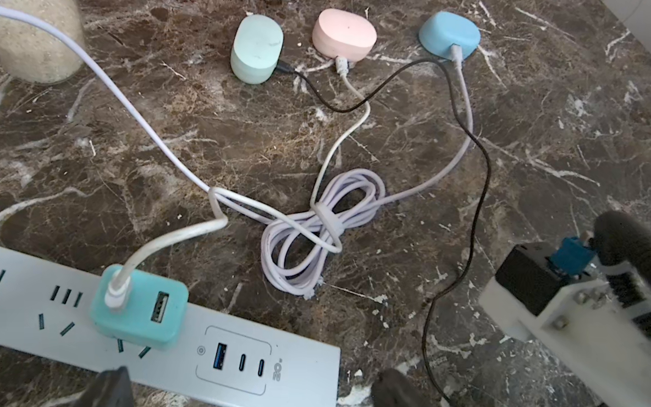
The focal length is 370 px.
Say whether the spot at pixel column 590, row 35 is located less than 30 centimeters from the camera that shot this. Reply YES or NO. NO
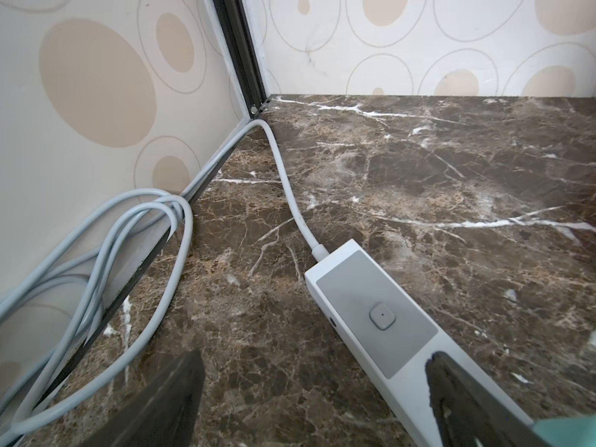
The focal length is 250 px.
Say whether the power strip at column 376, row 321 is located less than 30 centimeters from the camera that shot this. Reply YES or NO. YES
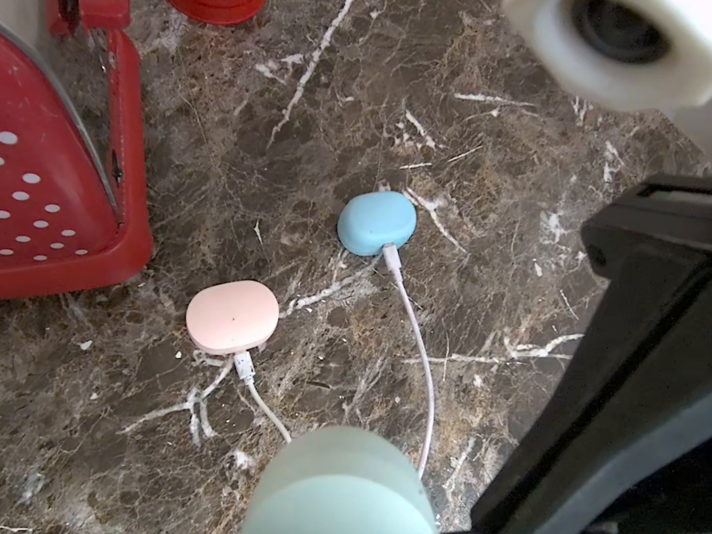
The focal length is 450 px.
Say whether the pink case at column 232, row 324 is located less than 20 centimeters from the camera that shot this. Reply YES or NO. NO
